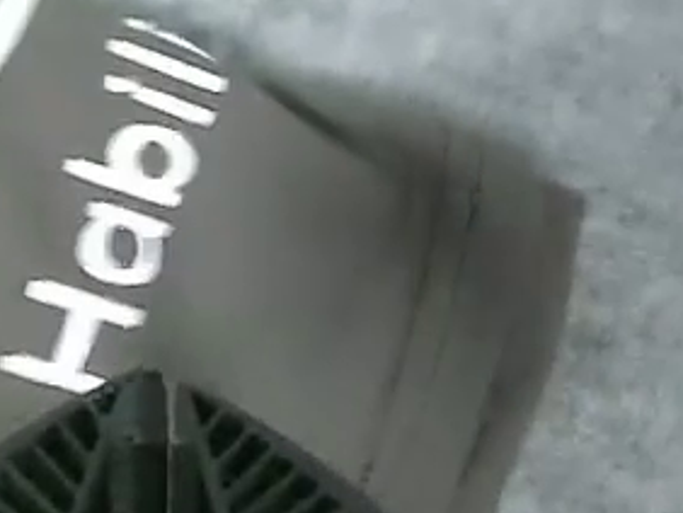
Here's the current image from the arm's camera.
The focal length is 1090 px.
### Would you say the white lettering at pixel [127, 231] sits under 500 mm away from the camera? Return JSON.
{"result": true}

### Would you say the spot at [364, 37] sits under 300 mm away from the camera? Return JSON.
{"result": true}

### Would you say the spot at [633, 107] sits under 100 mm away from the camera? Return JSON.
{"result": false}

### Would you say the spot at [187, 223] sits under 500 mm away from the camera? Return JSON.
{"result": true}

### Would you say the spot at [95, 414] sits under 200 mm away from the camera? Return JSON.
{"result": true}

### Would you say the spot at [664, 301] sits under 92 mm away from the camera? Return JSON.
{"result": false}

